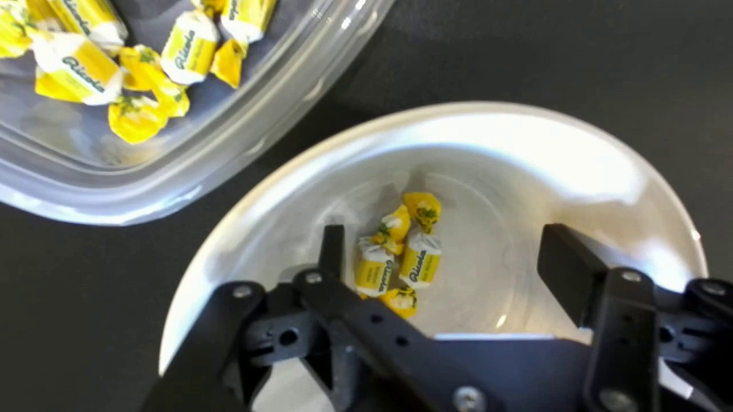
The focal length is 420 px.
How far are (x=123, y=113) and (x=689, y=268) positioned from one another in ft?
0.66

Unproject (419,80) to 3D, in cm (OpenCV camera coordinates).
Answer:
(2.1, -5.3, 17.4)

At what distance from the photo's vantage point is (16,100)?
13.4cm

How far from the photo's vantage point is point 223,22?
0.480ft

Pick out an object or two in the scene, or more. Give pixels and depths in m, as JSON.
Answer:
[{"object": "white bowl", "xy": [572, 166], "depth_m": 0.137}]

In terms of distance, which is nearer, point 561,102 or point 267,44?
point 267,44

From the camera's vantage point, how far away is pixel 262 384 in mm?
112

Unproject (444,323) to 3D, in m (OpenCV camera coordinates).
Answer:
(0.036, 0.055, 0.199)

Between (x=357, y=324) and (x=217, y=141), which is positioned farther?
(x=217, y=141)

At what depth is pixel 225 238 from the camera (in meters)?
0.12

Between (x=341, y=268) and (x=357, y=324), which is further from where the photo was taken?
(x=341, y=268)

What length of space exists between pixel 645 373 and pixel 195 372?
84 mm

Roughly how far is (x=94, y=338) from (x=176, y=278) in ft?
0.16

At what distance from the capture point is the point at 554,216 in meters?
0.16

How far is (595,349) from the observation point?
81mm

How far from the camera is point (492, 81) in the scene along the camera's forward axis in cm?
17.8

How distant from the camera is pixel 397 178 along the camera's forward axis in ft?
0.58

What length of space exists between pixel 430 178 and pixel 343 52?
3.02 inches
